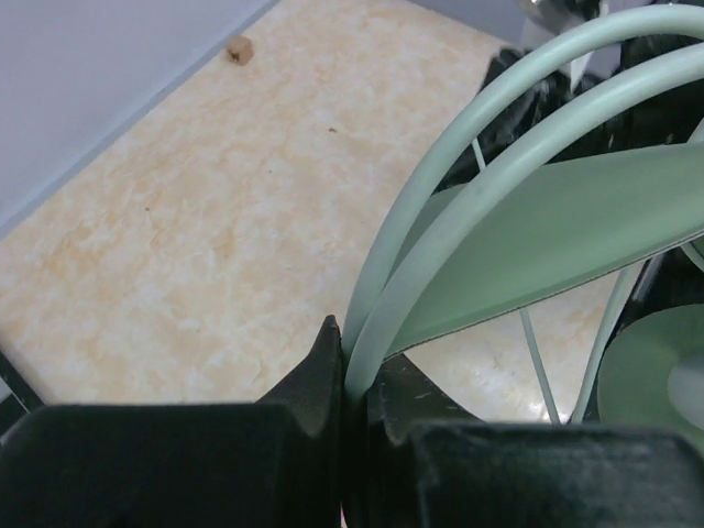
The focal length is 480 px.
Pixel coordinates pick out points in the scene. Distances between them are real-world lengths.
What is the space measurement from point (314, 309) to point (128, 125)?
416mm

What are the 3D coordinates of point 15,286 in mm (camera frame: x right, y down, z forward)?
(-421, 28, 596)

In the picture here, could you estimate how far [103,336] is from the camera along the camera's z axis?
56.3 centimetres

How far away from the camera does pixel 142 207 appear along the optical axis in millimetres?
645

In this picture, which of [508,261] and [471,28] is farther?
[471,28]

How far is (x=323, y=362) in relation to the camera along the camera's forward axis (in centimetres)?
9.5

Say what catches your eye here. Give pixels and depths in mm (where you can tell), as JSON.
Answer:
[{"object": "thin headband rails", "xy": [403, 276], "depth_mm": 90}, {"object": "padded ear cup", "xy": [700, 396]}]

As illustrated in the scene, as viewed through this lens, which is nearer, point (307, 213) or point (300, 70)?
point (307, 213)

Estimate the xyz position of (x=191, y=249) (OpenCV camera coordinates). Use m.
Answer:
(-0.205, -0.019, 0.612)

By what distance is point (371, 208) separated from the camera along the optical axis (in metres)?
0.63

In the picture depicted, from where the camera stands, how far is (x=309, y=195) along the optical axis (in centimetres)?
64.5

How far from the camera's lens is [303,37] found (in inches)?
31.02

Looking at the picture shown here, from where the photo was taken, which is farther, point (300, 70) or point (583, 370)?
point (300, 70)

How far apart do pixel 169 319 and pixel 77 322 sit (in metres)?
0.11

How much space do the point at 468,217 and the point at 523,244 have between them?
0.088ft

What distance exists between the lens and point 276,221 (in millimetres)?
627

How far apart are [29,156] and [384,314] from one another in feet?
2.35

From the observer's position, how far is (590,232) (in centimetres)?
10.6
